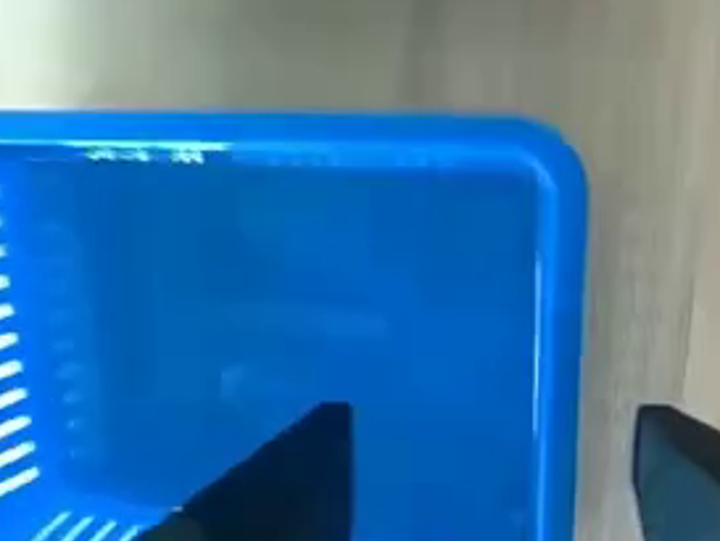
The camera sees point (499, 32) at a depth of 12 inches.
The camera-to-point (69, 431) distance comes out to 14 inches.
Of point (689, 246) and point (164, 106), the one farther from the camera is point (164, 106).
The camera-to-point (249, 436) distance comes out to 13 inches.
